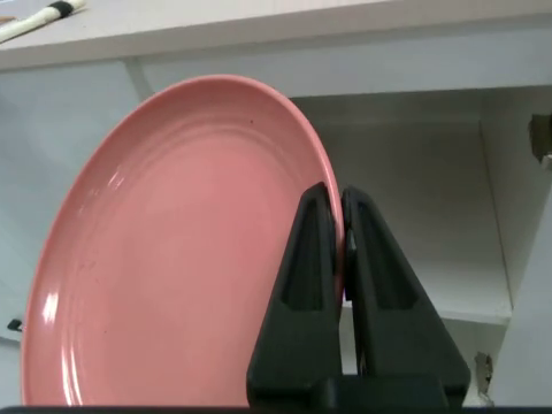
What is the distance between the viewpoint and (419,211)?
0.61 m

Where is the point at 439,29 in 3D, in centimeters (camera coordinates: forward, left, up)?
(25.4, -11.5, 12.5)

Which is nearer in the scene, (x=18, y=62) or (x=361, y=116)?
(x=18, y=62)

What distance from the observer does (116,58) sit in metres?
0.36

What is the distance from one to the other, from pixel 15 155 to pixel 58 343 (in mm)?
414

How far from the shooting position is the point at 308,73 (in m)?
0.31

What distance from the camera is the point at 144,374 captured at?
16.5cm

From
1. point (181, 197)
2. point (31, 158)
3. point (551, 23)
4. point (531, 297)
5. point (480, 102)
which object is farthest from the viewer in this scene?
point (480, 102)

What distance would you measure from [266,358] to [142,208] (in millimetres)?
137

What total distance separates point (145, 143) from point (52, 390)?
11.8cm

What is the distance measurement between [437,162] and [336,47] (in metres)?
0.50

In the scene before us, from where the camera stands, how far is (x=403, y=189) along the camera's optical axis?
0.66 m

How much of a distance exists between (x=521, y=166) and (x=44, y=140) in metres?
0.56

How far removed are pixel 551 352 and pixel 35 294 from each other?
0.40m

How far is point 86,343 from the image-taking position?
18.4 centimetres

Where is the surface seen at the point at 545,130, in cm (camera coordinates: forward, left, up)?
(32.3, -24.6, 7.0)

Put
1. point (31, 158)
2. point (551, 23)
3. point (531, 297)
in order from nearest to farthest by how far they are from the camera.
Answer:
point (551, 23)
point (531, 297)
point (31, 158)

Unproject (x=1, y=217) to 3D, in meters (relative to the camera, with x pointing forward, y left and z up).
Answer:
(0.631, 0.430, -0.017)

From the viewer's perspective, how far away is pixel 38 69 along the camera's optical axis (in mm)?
395

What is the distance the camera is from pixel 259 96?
0.14m

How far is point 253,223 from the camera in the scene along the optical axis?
15.1 centimetres

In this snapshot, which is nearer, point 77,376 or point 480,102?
point 77,376

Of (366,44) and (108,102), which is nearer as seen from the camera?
(366,44)
